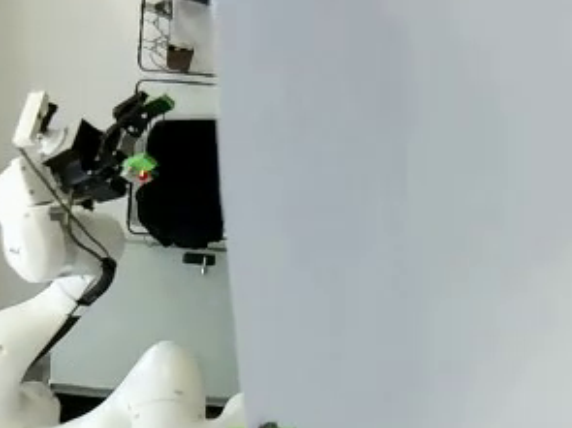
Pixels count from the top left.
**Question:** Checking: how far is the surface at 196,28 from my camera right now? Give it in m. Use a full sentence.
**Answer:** The surface at 196,28 lies at roughly 4.38 meters from the camera.

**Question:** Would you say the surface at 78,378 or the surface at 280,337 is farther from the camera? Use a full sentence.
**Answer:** From the camera's viewpoint, the farther of the surface at 78,378 and the surface at 280,337 is the surface at 78,378.

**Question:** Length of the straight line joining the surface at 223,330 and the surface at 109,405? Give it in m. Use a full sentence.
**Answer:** The direct distance between the surface at 223,330 and the surface at 109,405 works out to 4.27 meters.

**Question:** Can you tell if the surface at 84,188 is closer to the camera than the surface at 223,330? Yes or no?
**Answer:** yes

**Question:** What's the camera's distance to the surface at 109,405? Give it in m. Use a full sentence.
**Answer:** The camera's distance to the surface at 109,405 comes out to 1.04 meters.

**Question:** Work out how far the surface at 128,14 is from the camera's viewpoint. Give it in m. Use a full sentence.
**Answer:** In this image, the depth of the surface at 128,14 is roughly 4.43 meters.

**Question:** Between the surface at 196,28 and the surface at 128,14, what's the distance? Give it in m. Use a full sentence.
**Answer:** The actual distance between the surface at 196,28 and the surface at 128,14 is close to 0.48 meters.

